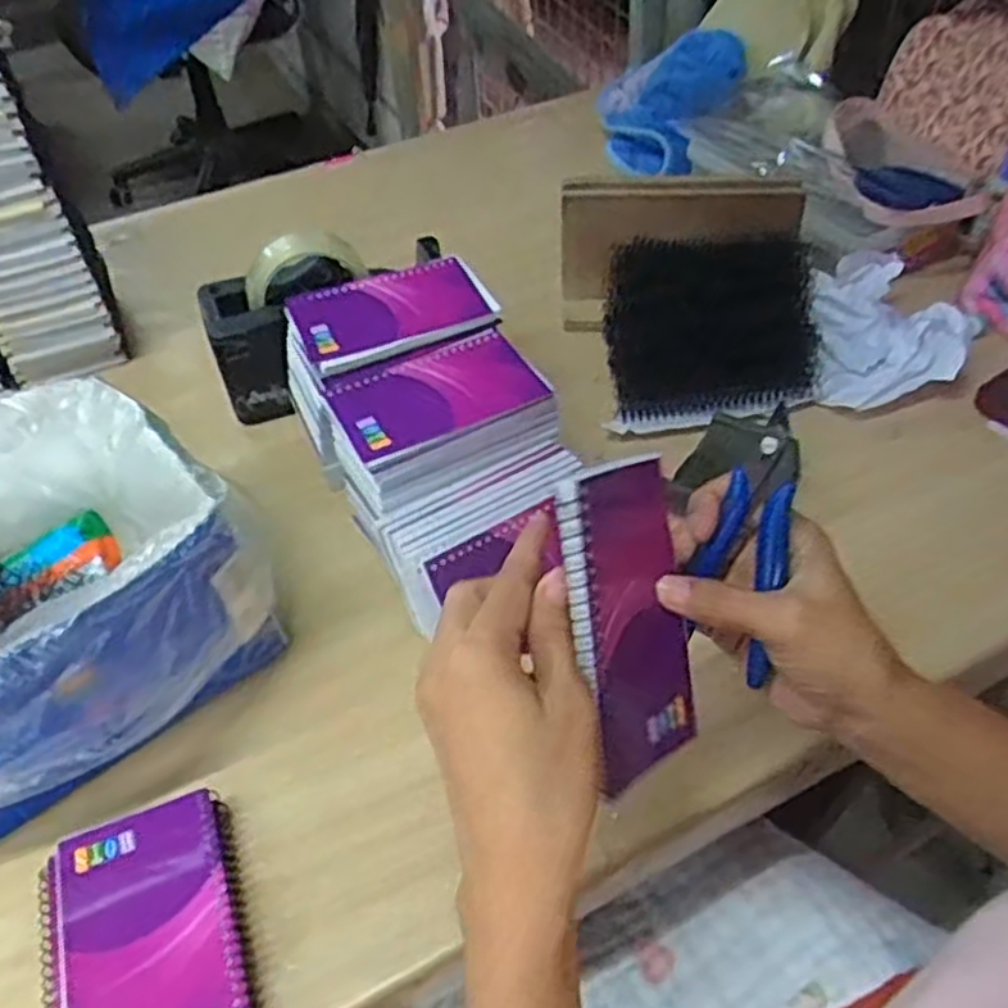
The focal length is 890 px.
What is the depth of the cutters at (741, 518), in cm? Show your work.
Edges: (780, 403), (752, 688)
True size ≈ 12.8 cm
Apparent size = √((780 − 752)² + (688 − 403)²) = 286 px
Distance from the camera = focal length × true size ÷ apparent size = 890 × 12.8 ÷ 286 = 39.8 cm
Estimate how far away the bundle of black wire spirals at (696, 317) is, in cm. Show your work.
Edges: (602, 328), (814, 328)
True size ≈ 17.4 cm
Apparent size = 814 − 602 = 212 px
Distance from the camera = focal length × true size ÷ apparent size = 890 × 17.4 ÷ 212 = 73.0 cm
